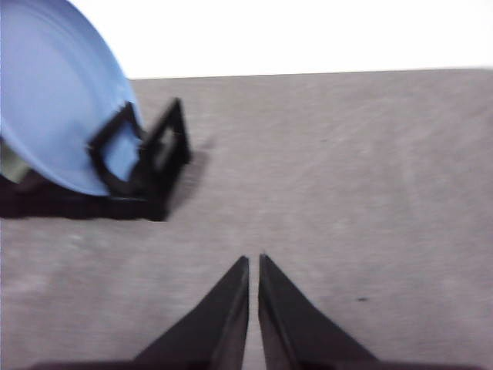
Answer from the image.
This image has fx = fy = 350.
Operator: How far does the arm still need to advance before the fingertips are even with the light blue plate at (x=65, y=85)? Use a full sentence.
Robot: Measured along the approach axis, the fingertips are short of the light blue plate at (x=65, y=85) by 25.2 centimeters.
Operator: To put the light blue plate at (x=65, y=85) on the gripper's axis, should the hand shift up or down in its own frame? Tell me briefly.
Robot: Shift up.
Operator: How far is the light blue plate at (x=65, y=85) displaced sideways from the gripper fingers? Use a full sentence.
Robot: For the fingers to line up with the light blue plate at (x=65, y=85), the hand should shift 18.4 centimeters to the left.
